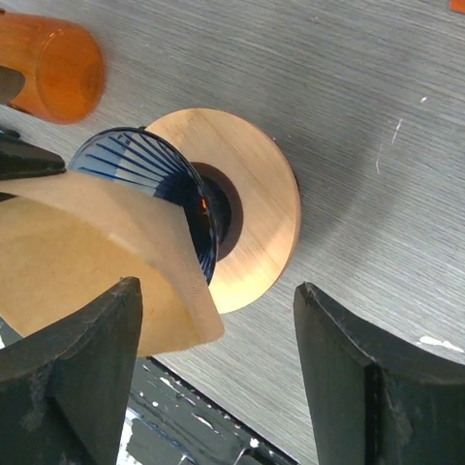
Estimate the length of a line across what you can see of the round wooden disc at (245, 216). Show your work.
Real span ≈ 10.4 cm
Opposite edges: (203, 108), (272, 285)
Span in the image = √((272 - 203)² + (285 - 108)²) = 190 px
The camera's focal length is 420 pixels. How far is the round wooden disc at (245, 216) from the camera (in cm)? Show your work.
Depth = focal length · real span / span in the image = 420 · 10.4 / 190 = 23.0 cm
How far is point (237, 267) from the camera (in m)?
0.237
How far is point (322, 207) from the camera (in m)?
0.308
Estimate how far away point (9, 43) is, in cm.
29.5
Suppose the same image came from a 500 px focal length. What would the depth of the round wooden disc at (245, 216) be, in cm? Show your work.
Depth = focal length · real span / span in the image = 500 · 10.4 / 190 = 27.4 cm
